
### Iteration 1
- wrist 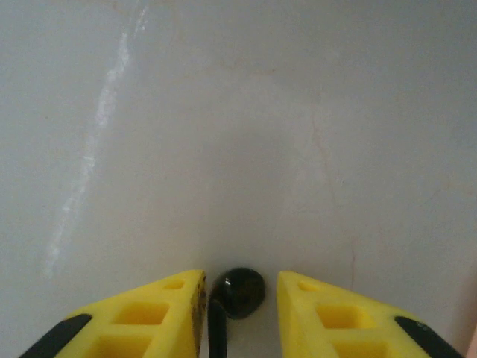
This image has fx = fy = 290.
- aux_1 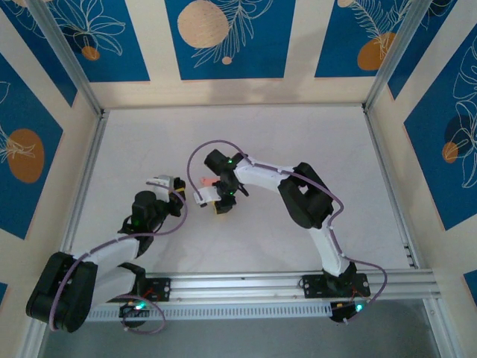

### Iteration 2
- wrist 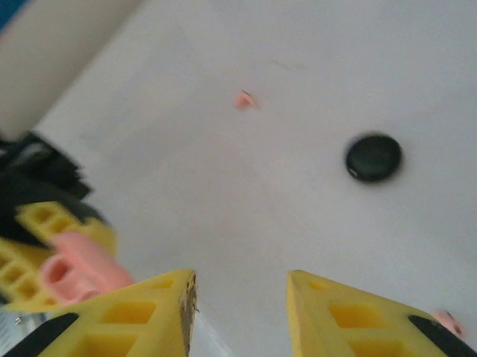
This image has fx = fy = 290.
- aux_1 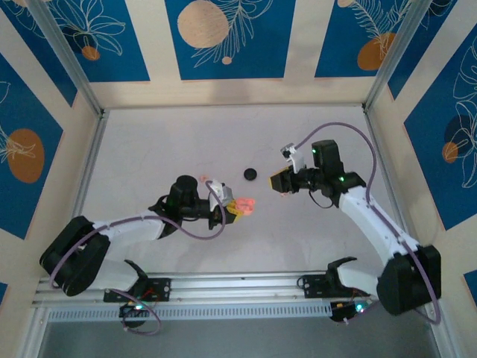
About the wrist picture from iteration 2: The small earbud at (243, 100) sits 37.1 cm from the camera.
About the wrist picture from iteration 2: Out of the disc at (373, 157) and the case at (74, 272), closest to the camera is the case.
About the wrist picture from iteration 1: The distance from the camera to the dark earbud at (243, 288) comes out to 8.9 cm.
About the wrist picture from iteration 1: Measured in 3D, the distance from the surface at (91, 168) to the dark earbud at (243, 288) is 6.3 cm.
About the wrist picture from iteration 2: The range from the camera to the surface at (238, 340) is 26.6 cm.
